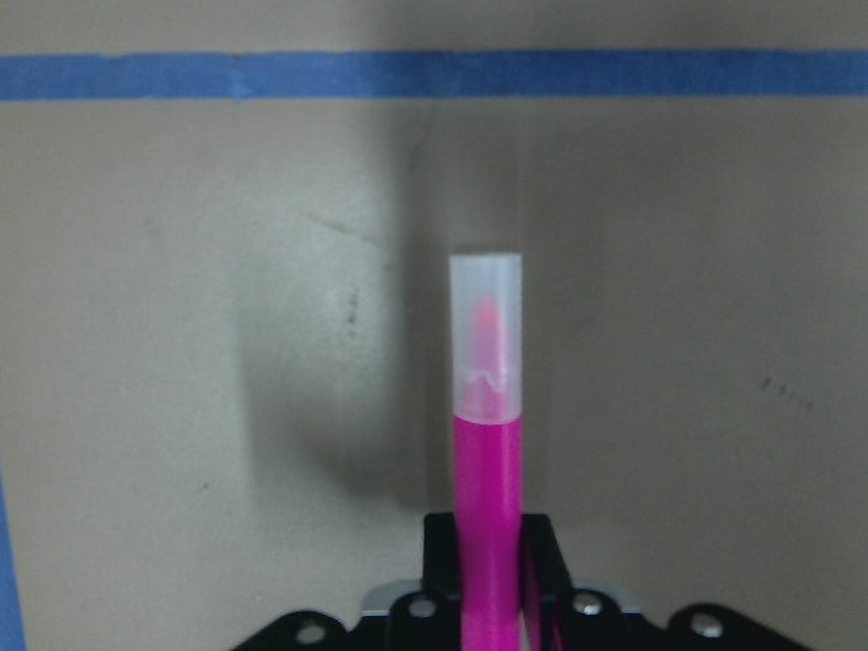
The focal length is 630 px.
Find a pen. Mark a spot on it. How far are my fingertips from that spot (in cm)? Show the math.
Where the fingertips would meet: at (486, 553), depth: about 16.0 cm
Pen: at (483, 278), depth: about 13.8 cm
Forward = object depth - fingertip depth = 13.8 - 16.0 = -2.2 cm
Right of the fingertips: about -0.2 cm
Down from the fingertips: about -6.8 cm
Distance = sqrt(forward^2 + right^2 + down^2) = sqrt((-2.2)^2 + (-0.2)^2 + (-6.8)^2) = 7.1 cm
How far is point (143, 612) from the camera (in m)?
0.17
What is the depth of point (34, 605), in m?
0.17
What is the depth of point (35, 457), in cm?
15.9
